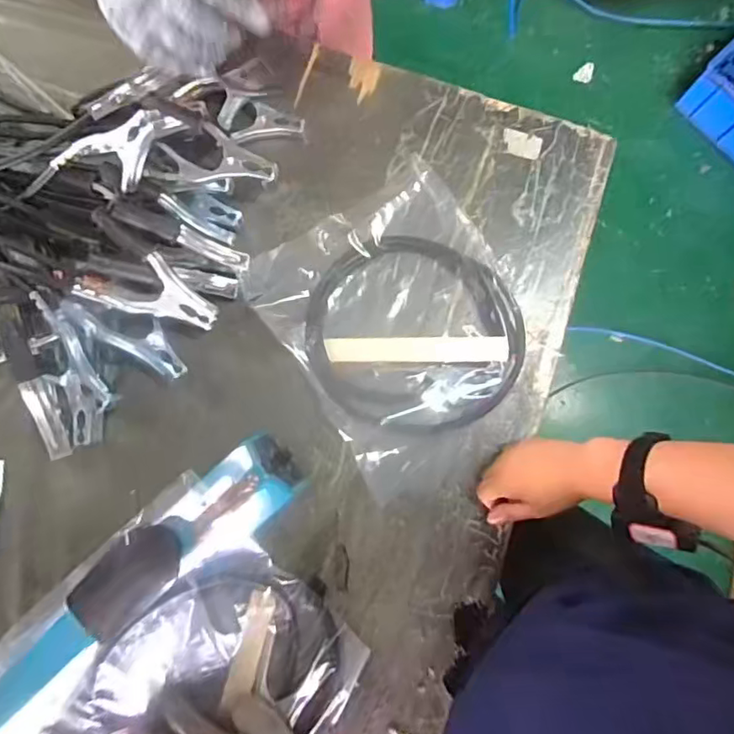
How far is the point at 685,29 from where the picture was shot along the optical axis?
145.3cm

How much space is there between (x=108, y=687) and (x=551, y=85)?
158.5 cm

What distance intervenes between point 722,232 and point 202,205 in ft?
4.560

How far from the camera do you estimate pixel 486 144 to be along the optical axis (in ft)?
2.085

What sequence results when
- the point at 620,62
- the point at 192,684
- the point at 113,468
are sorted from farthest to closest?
the point at 620,62 > the point at 113,468 > the point at 192,684

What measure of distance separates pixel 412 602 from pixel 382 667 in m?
0.067

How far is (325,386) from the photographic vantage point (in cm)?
60.4

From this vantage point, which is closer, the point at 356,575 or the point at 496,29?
the point at 356,575

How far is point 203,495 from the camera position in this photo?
0.529 meters

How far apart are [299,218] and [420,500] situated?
0.335m

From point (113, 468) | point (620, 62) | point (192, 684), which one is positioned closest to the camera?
point (192, 684)

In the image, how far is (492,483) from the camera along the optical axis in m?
0.574

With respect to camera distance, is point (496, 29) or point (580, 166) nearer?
point (580, 166)

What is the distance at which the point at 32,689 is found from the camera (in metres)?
0.451

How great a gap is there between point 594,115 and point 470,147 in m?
1.028

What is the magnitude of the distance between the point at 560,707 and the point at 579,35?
1.655m

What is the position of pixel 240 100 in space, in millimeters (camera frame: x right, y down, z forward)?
(-136, -291, 600)

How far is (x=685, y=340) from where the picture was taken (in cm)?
148.3

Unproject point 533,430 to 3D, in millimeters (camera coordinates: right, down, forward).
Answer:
(184, 68, 617)

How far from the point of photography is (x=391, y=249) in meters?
0.629

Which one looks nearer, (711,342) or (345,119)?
(345,119)

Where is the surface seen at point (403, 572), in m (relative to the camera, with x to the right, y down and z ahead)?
(0.040, 0.211, 0.601)

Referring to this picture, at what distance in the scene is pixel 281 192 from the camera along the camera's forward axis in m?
0.633
